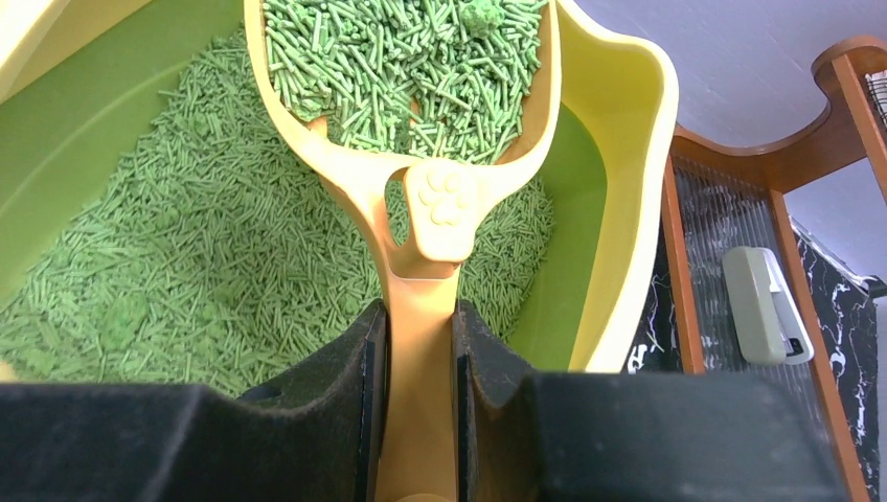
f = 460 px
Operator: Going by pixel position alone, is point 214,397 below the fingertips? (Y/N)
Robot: Y
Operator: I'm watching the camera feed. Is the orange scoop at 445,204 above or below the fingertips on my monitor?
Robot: above
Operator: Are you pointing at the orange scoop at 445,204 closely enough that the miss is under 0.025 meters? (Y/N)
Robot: N
